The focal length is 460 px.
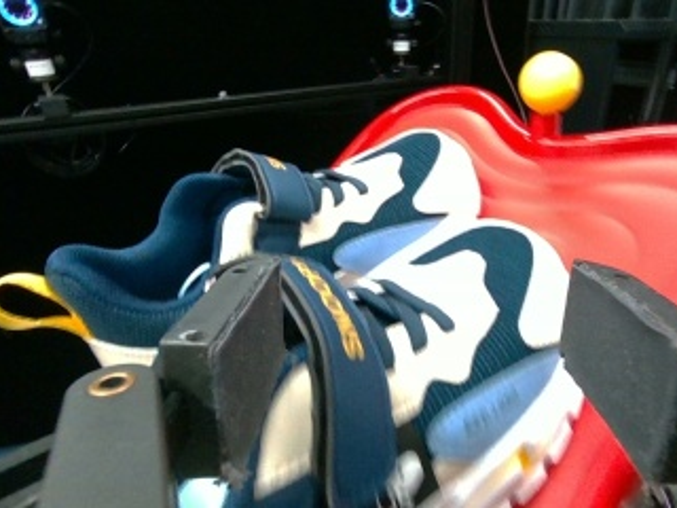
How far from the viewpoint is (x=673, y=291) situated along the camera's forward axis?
181 millimetres

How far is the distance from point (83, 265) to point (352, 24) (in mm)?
1176

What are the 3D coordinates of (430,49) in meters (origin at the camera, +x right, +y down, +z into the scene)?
(0.265, -0.583, 1.291)

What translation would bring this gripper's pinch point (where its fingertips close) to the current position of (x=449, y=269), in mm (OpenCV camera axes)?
(25, 0, 66)

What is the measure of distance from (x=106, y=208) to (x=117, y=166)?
4.01 inches

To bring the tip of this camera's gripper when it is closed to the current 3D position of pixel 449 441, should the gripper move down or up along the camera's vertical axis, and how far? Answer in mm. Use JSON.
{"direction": "down", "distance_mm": 49}

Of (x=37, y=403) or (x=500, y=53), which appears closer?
(x=37, y=403)

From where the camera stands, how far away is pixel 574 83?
24.0cm

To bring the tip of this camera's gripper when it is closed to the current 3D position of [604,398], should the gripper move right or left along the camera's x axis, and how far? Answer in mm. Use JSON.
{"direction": "right", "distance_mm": 31}

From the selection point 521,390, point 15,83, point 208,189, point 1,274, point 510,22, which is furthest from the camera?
point 510,22

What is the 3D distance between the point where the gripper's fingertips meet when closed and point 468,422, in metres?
0.056

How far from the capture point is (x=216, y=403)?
69 mm

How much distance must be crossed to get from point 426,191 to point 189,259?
123 mm

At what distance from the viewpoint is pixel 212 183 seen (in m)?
0.224

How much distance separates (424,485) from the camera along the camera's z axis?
0.126 meters

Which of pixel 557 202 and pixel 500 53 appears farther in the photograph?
pixel 500 53

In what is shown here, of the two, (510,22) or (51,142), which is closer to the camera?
(51,142)

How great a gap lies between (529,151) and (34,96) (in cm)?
101.3

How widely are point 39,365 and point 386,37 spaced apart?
119.8 centimetres

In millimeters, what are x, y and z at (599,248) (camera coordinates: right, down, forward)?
(127, -3, 212)

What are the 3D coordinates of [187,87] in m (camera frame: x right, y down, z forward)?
(-0.338, -0.375, 1.067)

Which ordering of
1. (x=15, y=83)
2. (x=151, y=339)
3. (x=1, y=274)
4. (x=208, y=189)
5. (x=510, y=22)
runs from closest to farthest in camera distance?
(x=151, y=339) < (x=208, y=189) < (x=15, y=83) < (x=1, y=274) < (x=510, y=22)

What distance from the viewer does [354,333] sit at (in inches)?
4.85

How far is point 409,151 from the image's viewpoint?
25.3 cm

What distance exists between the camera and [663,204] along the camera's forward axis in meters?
0.206

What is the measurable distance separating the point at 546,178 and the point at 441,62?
1169 mm

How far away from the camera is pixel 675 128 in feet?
0.716
